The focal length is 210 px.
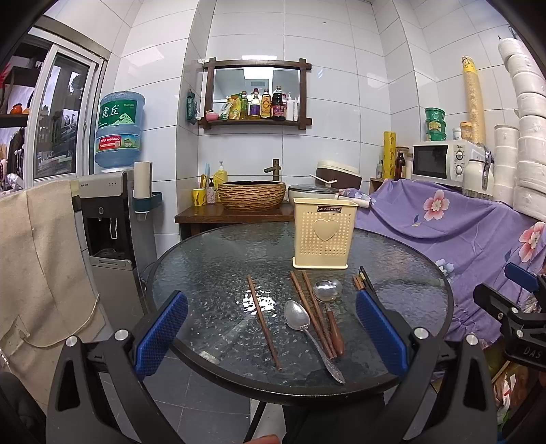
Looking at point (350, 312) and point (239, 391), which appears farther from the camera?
point (350, 312)

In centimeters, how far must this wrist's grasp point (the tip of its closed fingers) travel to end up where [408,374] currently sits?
9.7

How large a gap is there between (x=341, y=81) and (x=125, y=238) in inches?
70.03

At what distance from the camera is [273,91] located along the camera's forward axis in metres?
1.259

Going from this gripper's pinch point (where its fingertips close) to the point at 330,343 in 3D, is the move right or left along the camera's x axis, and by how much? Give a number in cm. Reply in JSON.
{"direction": "right", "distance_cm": 8.2}

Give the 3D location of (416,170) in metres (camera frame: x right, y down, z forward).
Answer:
(0.911, -0.375, 1.054)

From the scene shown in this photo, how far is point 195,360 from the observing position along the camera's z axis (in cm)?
21.9

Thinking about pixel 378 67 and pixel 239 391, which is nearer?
pixel 239 391

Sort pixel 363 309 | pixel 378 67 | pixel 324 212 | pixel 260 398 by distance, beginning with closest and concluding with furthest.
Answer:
pixel 363 309 → pixel 260 398 → pixel 324 212 → pixel 378 67

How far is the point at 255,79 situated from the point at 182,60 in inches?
23.48

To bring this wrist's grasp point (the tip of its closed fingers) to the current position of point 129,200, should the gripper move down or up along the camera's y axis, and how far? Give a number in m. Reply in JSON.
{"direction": "up", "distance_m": 0.173}

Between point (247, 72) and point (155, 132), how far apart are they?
0.826 m

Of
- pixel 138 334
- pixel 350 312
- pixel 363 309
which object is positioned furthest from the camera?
pixel 350 312

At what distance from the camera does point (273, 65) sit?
3.835ft

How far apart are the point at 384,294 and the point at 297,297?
182 mm

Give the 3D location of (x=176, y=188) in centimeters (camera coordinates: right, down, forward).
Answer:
(-52.0, -22.7, 104.6)

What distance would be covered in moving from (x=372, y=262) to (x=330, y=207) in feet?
0.702

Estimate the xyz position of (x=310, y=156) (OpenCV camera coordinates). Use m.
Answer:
(0.276, -0.535, 1.432)

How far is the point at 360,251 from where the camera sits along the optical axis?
596 mm

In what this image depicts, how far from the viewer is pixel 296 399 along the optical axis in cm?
17.6

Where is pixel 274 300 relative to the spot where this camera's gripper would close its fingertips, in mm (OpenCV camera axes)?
(5, 92, 238)

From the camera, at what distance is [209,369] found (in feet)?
0.682

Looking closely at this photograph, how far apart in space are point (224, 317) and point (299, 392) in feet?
0.587

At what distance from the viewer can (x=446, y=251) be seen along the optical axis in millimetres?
644

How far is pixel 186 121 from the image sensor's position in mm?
1058

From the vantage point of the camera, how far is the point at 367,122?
1368 millimetres

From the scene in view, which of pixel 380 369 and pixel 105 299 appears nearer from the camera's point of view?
pixel 380 369
